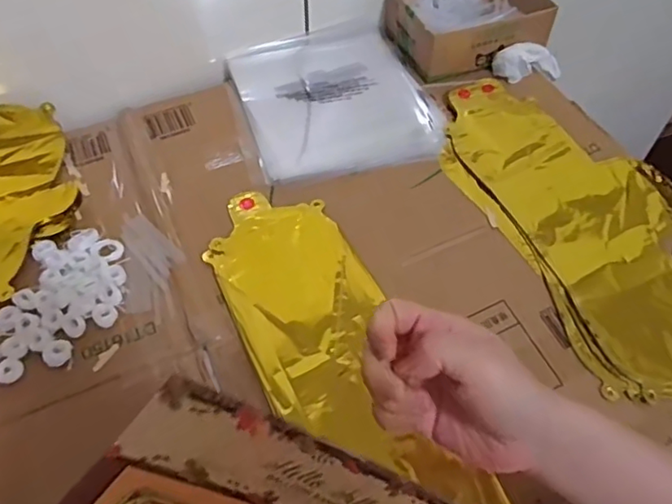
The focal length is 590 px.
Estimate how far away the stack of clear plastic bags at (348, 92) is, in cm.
70.0
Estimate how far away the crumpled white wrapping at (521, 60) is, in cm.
74.9
